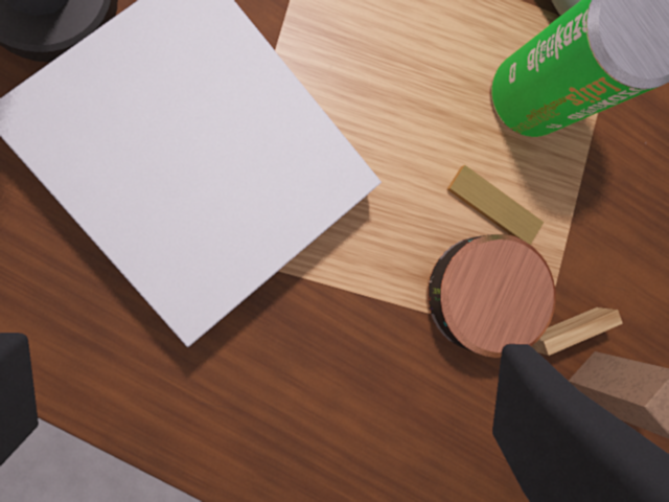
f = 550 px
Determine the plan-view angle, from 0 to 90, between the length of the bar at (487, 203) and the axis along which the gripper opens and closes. about 32 deg
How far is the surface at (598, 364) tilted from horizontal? about 90 deg
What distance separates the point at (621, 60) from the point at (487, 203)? about 5.3 inches
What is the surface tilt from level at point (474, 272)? about 0 deg
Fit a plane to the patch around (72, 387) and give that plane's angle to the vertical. about 90 deg
